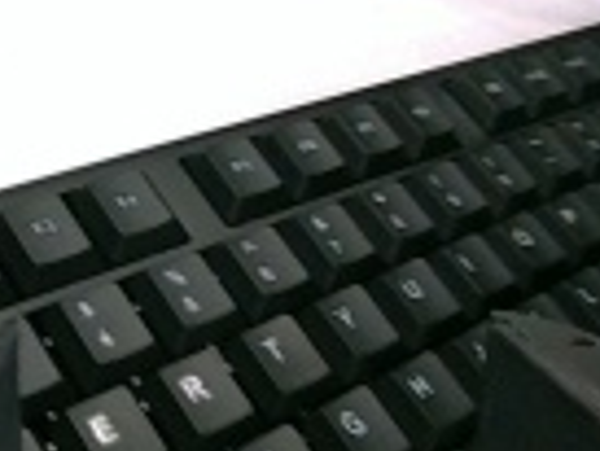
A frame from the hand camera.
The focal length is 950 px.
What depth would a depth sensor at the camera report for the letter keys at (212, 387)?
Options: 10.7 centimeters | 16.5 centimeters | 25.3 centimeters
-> 16.5 centimeters
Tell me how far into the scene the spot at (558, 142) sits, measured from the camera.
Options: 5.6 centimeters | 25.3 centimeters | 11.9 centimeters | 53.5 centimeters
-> 25.3 centimeters
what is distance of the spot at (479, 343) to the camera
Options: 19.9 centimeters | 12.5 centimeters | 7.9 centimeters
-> 19.9 centimeters
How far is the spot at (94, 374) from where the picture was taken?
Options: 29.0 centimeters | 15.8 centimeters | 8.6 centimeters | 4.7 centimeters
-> 15.8 centimeters
